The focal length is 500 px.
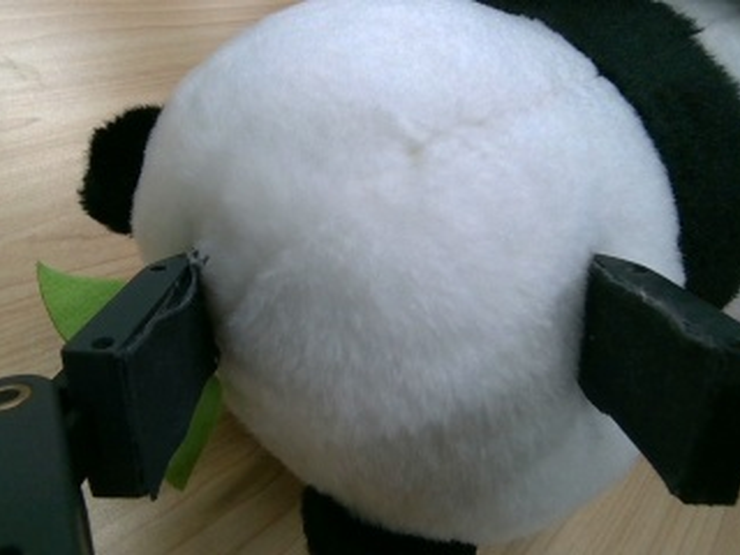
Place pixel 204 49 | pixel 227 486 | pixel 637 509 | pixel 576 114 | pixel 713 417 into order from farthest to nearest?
1. pixel 204 49
2. pixel 637 509
3. pixel 227 486
4. pixel 576 114
5. pixel 713 417

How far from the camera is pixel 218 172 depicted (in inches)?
3.78

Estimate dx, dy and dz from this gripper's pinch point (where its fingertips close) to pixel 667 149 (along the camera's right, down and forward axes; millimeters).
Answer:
(66, -32, 8)

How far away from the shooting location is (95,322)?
0.235 feet

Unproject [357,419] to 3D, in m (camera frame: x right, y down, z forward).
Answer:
(-0.003, 0.027, 0.094)

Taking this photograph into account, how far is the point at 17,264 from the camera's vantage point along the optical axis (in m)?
0.15

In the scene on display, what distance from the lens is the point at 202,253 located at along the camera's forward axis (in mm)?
95

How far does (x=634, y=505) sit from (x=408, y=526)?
4.59 inches

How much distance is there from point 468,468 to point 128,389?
0.196ft

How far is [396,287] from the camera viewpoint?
90 millimetres

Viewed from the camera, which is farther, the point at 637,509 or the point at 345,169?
the point at 637,509

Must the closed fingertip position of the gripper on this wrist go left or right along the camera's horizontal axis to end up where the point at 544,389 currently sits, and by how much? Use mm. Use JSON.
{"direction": "right", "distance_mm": 25}

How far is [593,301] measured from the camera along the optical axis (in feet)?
0.28

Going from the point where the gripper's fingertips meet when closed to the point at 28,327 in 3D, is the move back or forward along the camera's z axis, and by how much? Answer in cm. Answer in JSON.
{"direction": "forward", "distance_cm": 3.0}

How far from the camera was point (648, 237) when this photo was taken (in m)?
0.10

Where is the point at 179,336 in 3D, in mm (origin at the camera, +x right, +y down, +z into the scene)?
(-32, 10, 82)

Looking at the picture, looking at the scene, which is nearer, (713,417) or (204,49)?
(713,417)

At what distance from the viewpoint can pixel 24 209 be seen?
164mm

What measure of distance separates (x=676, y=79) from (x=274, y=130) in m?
0.10

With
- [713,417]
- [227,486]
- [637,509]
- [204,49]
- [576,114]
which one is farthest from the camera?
[204,49]

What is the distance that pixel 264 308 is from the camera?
0.297ft

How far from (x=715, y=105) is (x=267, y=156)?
0.11 metres

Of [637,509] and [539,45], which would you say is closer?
[539,45]

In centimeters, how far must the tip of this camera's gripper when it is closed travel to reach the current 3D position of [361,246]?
2.1

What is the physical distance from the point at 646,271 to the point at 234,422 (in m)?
0.12

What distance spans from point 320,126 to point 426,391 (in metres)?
0.05

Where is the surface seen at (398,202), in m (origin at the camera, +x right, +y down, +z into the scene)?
(0.005, -0.014, 0.095)
